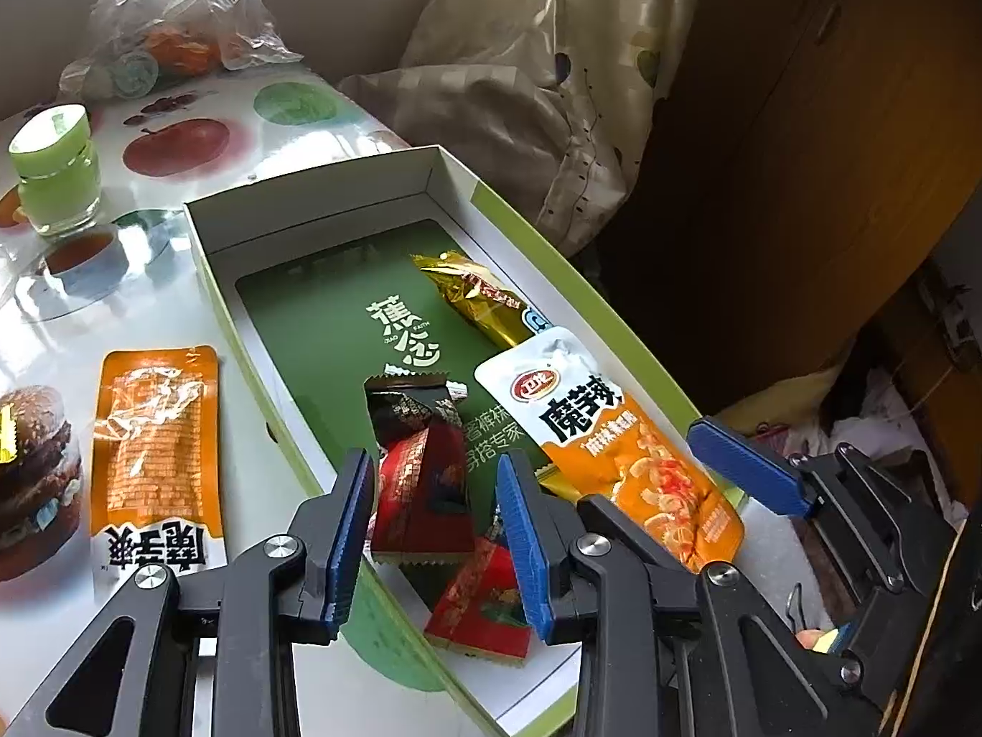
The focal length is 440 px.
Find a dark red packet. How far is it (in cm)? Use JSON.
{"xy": [421, 511], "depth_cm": 12.1}
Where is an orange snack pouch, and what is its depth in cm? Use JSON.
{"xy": [588, 424], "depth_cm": 15.3}
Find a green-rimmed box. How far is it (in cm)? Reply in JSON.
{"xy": [253, 229], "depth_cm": 20.0}
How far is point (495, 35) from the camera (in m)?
0.518
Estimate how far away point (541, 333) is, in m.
0.183
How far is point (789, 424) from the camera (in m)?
0.634
